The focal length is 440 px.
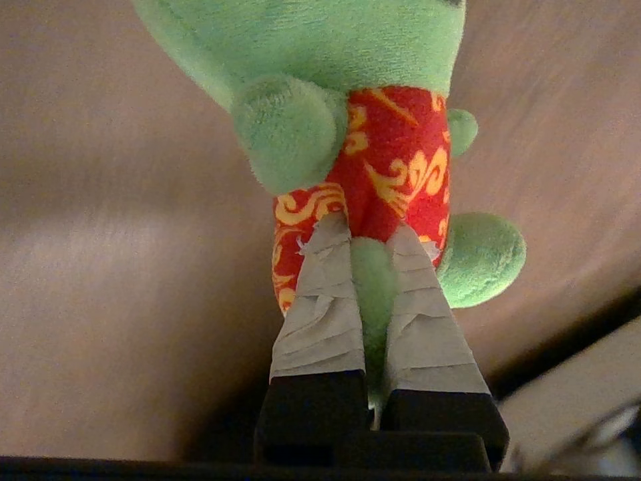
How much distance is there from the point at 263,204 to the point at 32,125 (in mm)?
250

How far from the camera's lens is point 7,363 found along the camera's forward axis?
443 mm

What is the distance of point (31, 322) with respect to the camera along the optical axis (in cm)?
43.5

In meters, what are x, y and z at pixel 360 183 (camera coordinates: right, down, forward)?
(0.012, -0.018, 0.134)

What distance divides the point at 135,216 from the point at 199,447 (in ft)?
1.529

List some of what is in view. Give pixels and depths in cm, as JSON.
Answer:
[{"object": "toy", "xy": [399, 153], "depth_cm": 13.4}]

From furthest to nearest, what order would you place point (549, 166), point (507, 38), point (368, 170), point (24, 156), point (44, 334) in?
point (549, 166) > point (507, 38) > point (44, 334) > point (24, 156) > point (368, 170)

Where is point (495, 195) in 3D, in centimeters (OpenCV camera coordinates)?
(33.3, -8.6, 83.0)

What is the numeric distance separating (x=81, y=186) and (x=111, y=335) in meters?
0.192

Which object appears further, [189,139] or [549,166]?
[549,166]

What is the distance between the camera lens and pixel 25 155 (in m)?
0.358

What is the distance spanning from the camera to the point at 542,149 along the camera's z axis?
85.5cm

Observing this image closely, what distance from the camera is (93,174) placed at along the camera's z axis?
1.306 feet

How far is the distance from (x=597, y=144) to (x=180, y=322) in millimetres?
715

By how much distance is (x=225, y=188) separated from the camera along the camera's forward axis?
1.607ft

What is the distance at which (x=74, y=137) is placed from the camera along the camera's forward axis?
0.374 metres

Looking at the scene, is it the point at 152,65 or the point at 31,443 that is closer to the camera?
the point at 152,65

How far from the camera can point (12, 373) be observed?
1.484 feet
